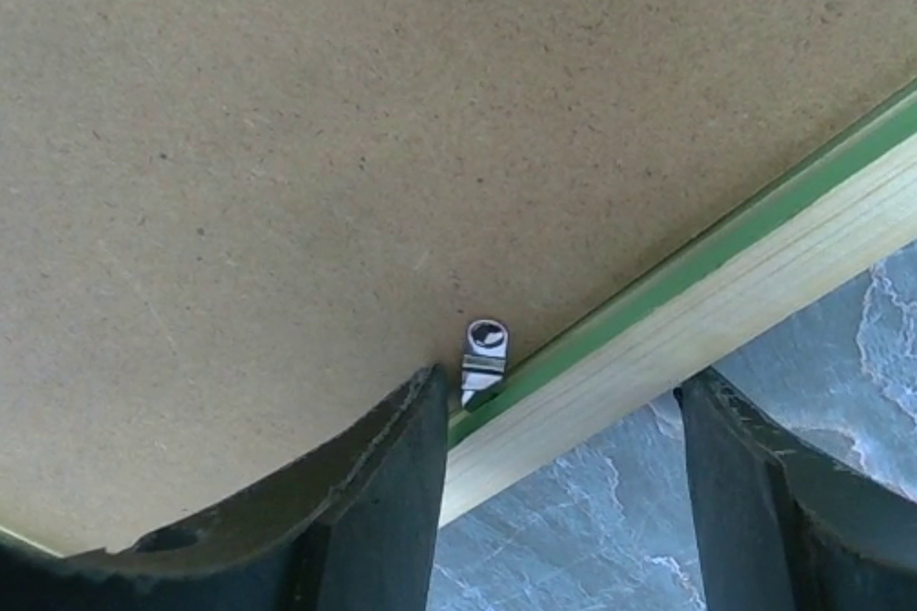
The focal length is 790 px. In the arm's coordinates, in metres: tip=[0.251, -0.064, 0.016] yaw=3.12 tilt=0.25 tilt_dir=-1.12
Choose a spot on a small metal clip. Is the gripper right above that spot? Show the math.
Small metal clip: pixel (483, 368)
Spot straight below the gripper: (568, 378)
Gap right in the picture ≈ -0.016 m
Gap up in the picture ≈ 0.003 m
Picture right, in the arm's axes = (cos(yaw), sin(yaw)) = (cos(3.12), sin(3.12)) = (-1.000, 0.022)
Picture up, in the arm's axes = (-sin(yaw), cos(yaw)) = (-0.022, -1.000)
Move = gap right × picture right + gap up × picture up = -0.016 × (-1.000, 0.022) + 0.003 × (-0.022, -1.000) = (0.016, -0.003) m
Goal = tip + move = (0.251, -0.064) + (0.016, -0.003) = (0.267, -0.067) m
Length of the move = √(0.016² + (-0.003)²) = 0.016 m
Lined up (within 0.02 m)? 0.016 < 0.02, so yes
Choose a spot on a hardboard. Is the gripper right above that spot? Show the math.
Hardboard: pixel (268, 104)
Spot straight below the gripper: (568, 378)
Gap right in the picture ≈ -0.046 m
Gap up in the picture ≈ 0.053 m
Picture right, in the arm's axes = (cos(yaw), sin(yaw)) = (cos(3.12), sin(3.12)) = (-1.000, 0.022)
Picture up, in the arm's axes = (-sin(yaw), cos(yaw)) = (-0.022, -1.000)
Move = gap right × picture right + gap up × picture up = -0.046 × (-1.000, 0.022) + 0.053 × (-0.022, -1.000) = (0.045, -0.054) m
Goal = tip + move = (0.251, -0.064) + (0.045, -0.054) = (0.296, -0.118) m
Length of the move = √(0.045² + (-0.054)²) = 0.070 m
Lined up (within 0.02 m)? 0.070 ≥ 0.02, so no
